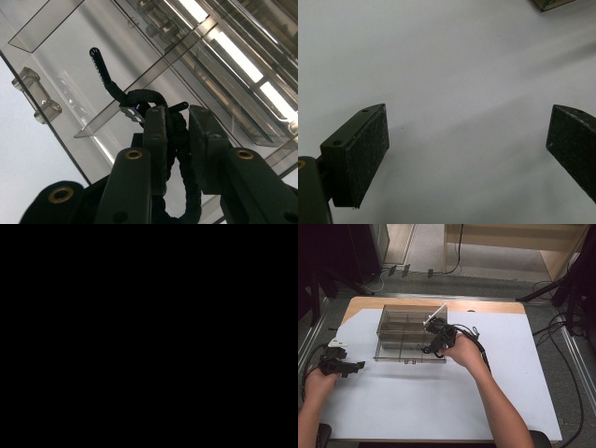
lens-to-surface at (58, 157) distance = 0.202 meters.
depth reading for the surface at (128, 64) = 0.195 meters.
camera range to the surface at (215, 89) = 0.174 meters.
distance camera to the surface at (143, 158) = 0.069 meters.
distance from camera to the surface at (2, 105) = 0.219 meters.
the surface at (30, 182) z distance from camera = 0.205 meters.
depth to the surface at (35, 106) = 0.117 meters.
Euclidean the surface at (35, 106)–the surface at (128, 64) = 0.099 meters.
